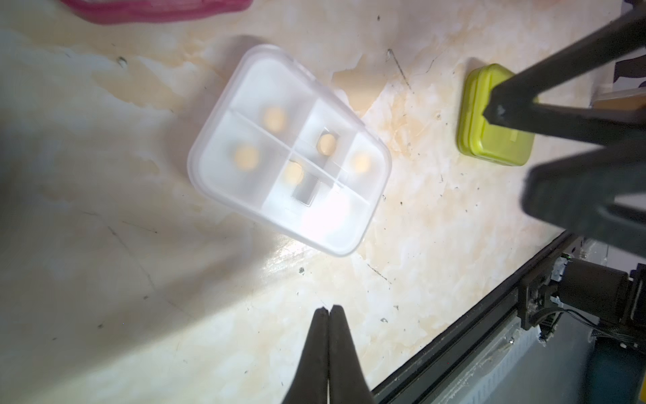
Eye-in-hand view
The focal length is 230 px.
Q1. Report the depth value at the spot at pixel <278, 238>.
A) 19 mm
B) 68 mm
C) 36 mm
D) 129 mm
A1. D

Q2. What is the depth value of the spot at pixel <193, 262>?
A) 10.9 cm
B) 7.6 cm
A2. A

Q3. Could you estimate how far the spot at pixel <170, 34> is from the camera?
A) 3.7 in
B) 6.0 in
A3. A

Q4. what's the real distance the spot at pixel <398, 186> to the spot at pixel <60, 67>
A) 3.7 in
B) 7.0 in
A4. B

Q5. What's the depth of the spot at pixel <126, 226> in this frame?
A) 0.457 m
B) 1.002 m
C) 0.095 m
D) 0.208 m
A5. C

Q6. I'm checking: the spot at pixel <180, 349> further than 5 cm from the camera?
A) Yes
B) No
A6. A

